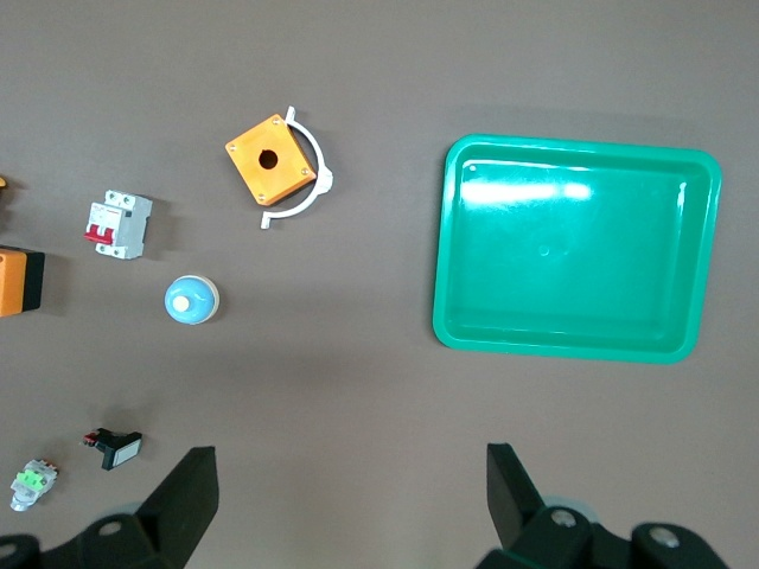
please estimate depth for the green tray
(in inches)
22.9 in.
please estimate depth for the white curved clip
(in inches)
22.3 in.
Confirm or deny: the green tray is wider than 30 in. Reply YES or NO.
NO.
